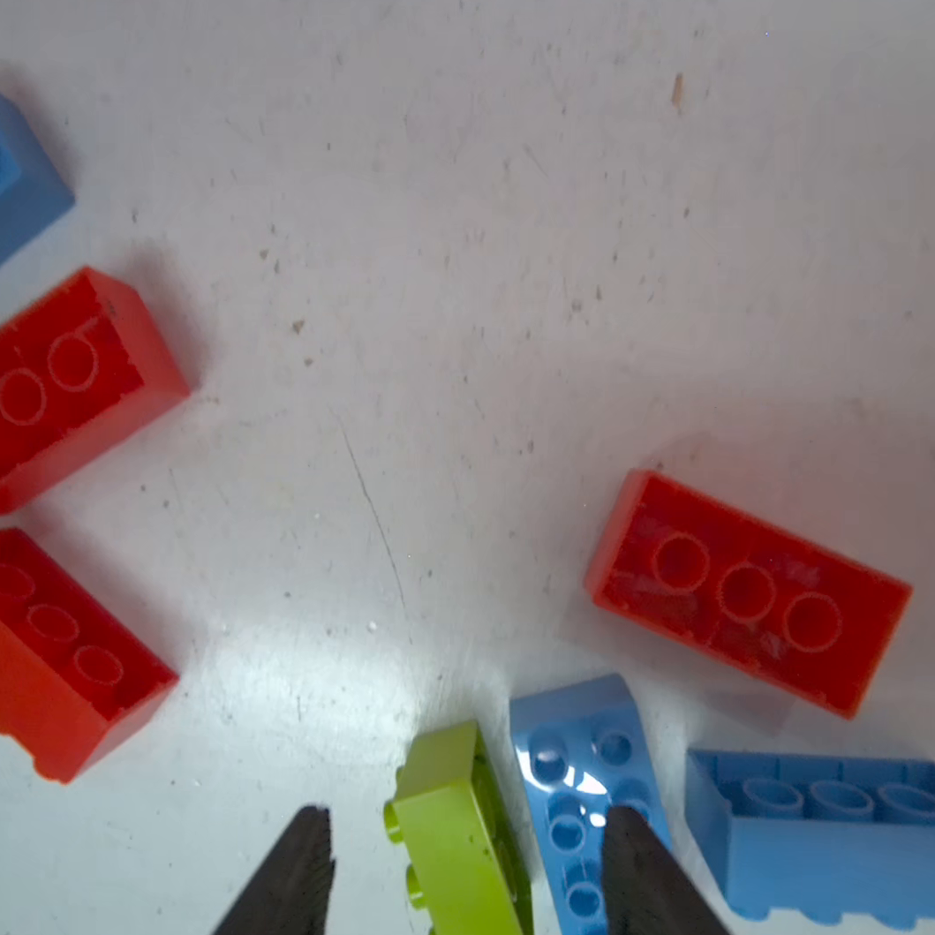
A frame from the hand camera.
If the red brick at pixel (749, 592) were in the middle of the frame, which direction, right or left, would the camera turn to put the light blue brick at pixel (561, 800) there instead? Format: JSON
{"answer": "left"}

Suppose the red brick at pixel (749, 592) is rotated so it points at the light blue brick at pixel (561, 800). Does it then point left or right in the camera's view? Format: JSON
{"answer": "left"}

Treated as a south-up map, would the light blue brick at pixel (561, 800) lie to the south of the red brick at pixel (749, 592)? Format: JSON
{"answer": "no"}

